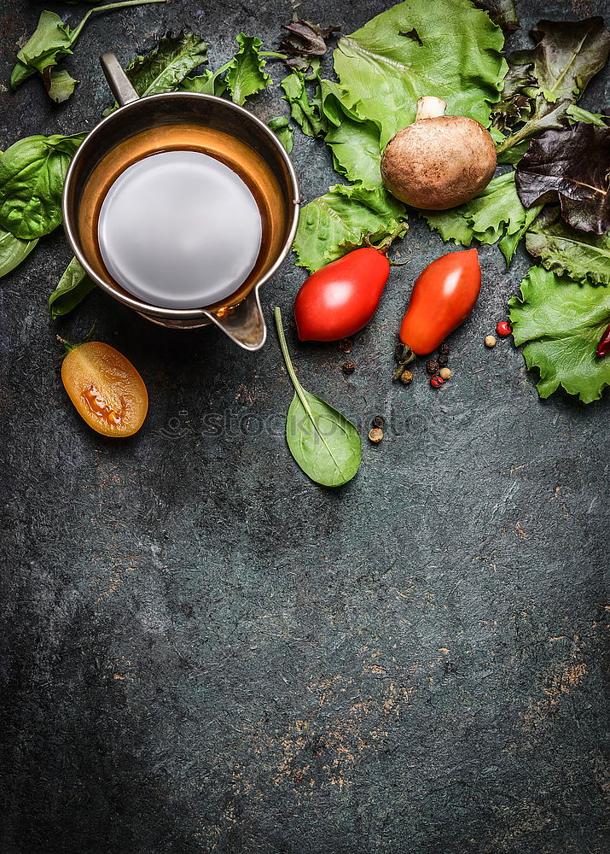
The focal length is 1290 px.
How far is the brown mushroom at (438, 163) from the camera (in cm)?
55.6
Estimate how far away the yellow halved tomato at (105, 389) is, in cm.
56.6
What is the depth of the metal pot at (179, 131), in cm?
51.7
